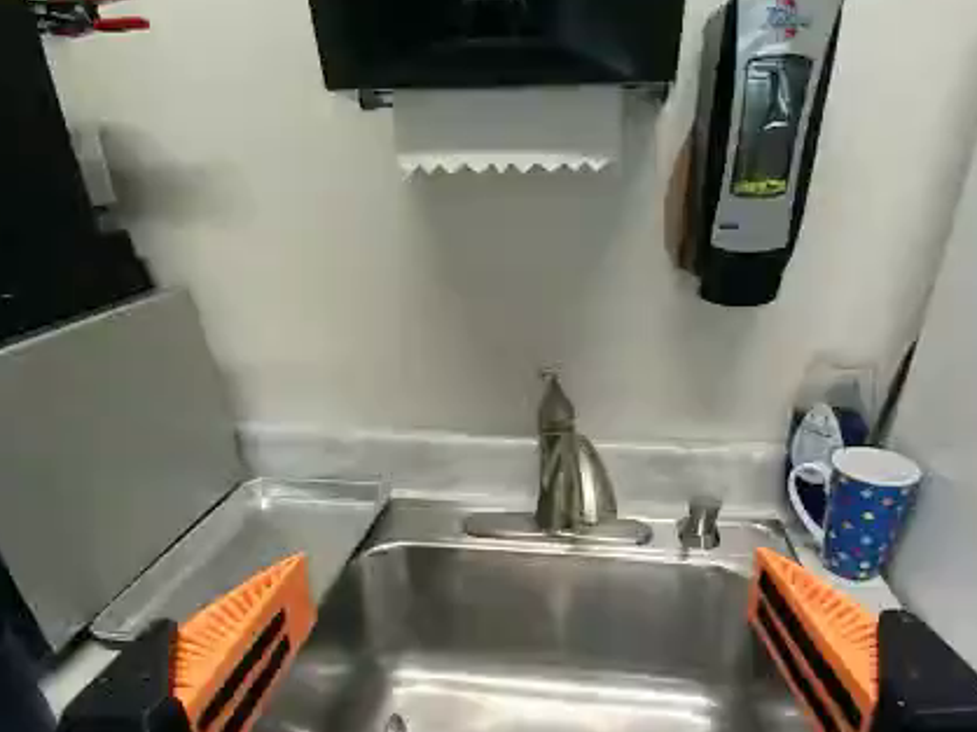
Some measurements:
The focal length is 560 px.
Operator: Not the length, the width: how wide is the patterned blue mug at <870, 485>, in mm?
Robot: roughly 139 mm
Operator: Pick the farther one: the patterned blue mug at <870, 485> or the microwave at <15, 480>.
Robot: I think the patterned blue mug.
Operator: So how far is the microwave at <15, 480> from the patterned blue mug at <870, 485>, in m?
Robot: I get 0.850 m.
